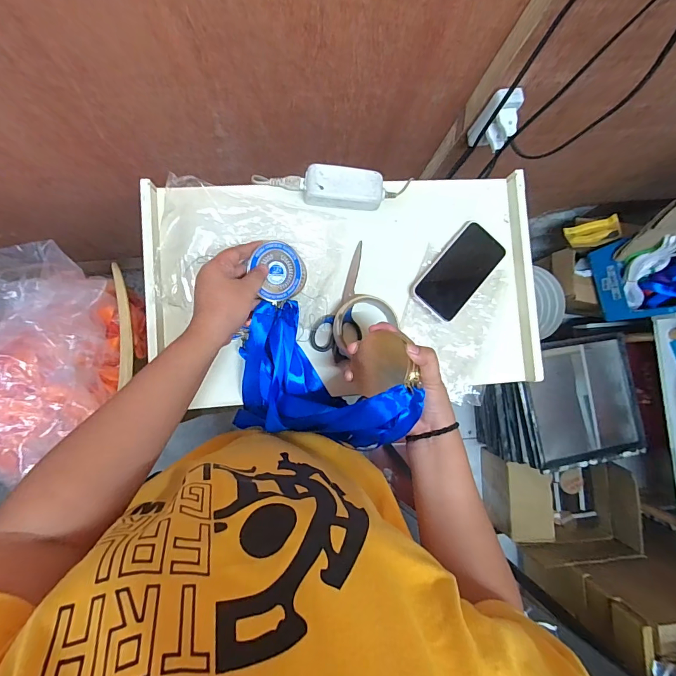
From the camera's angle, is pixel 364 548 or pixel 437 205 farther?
pixel 437 205

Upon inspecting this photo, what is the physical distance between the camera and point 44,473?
1.010ft

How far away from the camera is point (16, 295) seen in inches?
25.77

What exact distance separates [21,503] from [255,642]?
21.6 cm

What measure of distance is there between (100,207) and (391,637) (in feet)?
3.32

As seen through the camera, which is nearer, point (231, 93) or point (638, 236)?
point (231, 93)

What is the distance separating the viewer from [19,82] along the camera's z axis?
1.771ft

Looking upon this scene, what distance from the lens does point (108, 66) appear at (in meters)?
0.52

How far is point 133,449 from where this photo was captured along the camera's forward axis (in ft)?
1.14

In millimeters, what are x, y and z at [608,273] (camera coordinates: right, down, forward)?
(725, -174, 1047)

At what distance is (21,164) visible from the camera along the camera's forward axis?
746 mm

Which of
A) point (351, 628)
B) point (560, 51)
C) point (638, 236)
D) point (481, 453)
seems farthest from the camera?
point (481, 453)

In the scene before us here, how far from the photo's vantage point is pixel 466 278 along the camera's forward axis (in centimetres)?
54.7

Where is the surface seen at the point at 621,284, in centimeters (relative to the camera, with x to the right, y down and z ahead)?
(75.4, -14.2, 103.8)

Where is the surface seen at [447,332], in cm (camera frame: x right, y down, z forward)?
(15.3, -0.8, 54.5)

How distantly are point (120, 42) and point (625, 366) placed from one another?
1386 mm

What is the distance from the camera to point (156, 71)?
0.54 meters

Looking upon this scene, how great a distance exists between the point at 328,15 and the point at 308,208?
0.22 metres

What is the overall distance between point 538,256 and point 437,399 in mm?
1022

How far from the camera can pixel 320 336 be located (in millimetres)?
529

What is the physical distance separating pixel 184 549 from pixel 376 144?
29.68 inches

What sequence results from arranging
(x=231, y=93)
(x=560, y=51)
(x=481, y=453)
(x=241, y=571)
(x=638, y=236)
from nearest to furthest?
1. (x=241, y=571)
2. (x=560, y=51)
3. (x=231, y=93)
4. (x=638, y=236)
5. (x=481, y=453)

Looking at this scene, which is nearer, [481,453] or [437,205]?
[437,205]
